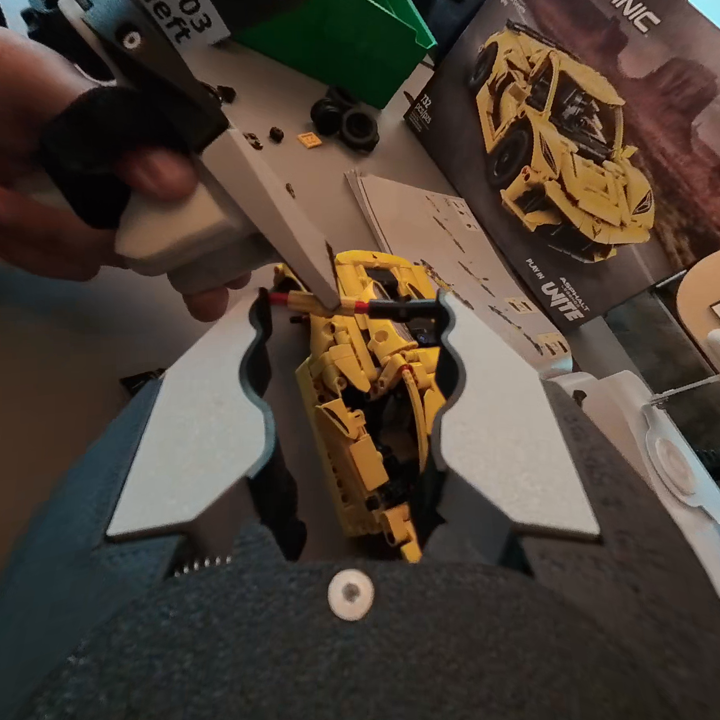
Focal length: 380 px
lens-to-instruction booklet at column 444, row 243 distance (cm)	41.8
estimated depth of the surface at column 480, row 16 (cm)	43.1
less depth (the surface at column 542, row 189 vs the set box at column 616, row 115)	set box at column 616, row 115
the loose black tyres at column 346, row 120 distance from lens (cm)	40.2
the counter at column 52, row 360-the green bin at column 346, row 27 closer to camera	counter
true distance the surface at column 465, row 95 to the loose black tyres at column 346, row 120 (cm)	18.0
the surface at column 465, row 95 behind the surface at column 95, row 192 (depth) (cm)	34.4
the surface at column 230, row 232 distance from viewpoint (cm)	12.6
